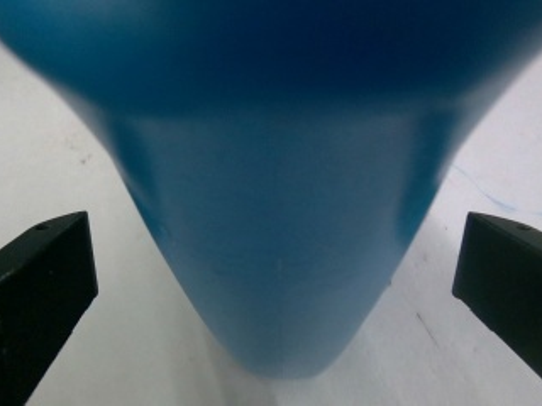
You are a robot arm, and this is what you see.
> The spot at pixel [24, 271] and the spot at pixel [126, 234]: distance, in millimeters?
122mm
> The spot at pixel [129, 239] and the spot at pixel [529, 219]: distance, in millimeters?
193mm
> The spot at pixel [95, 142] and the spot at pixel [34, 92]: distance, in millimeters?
71mm
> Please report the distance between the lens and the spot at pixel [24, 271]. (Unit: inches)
2.5in
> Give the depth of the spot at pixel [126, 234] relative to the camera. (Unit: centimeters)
18.3cm
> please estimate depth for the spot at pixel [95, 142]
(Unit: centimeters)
21.2cm
